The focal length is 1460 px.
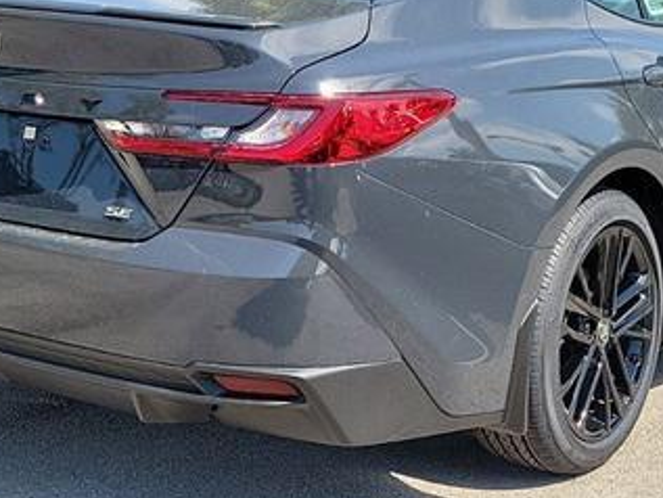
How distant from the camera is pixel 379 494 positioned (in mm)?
3747

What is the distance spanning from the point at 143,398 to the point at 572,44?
4.62 feet

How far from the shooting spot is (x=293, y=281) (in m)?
3.01

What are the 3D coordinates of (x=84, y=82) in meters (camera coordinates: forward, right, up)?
(3.18, -0.54, 0.36)

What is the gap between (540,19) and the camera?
3.64 metres

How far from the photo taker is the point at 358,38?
320 cm

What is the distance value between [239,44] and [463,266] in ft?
2.31

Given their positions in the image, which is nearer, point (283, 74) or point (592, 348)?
point (283, 74)

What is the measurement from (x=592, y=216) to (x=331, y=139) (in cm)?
89

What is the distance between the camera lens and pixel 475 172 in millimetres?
3268

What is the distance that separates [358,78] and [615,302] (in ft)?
3.74

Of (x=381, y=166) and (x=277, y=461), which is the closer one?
(x=381, y=166)

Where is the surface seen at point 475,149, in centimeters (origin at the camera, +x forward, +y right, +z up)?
(327, 33, 22)

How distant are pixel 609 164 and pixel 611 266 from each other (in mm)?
309

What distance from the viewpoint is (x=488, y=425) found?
348 centimetres

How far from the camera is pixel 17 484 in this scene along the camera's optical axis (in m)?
3.76

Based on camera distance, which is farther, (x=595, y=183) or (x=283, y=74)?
(x=595, y=183)

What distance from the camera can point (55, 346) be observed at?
3253mm

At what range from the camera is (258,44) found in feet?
10.1

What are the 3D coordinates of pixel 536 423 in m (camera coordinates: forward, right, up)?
(3.56, 0.50, -0.42)

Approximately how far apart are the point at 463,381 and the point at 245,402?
529 millimetres
